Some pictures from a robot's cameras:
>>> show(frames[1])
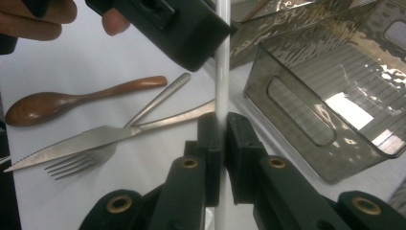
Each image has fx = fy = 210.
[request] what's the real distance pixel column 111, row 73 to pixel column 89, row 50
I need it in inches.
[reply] 2.4 inches
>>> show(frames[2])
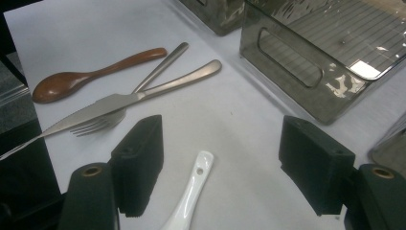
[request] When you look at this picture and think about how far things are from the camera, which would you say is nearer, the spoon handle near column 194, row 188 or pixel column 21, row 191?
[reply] the spoon handle near column 194, row 188
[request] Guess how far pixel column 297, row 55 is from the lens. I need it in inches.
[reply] 11.0 inches
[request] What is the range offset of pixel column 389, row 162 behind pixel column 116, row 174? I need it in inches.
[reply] 4.7 inches
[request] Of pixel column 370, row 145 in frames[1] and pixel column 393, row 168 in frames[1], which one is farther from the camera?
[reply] pixel column 393, row 168 in frames[1]
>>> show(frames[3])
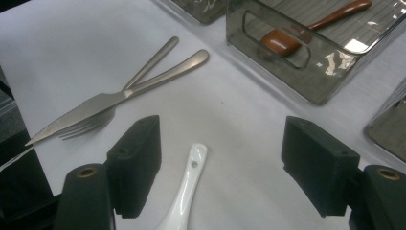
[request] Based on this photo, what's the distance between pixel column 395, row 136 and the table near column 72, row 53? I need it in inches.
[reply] 15.3 inches
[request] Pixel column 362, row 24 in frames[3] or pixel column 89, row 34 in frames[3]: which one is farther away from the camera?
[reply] pixel column 89, row 34 in frames[3]
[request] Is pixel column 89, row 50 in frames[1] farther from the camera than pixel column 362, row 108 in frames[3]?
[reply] yes
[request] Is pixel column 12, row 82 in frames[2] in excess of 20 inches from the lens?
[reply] yes
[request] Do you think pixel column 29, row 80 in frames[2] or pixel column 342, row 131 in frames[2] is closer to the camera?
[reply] pixel column 342, row 131 in frames[2]
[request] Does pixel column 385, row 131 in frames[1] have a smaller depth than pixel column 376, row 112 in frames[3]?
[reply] no
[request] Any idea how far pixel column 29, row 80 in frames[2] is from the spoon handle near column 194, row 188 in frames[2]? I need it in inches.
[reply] 10.7 inches
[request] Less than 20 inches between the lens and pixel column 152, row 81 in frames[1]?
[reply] yes
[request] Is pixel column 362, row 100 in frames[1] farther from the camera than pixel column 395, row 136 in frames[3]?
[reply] yes
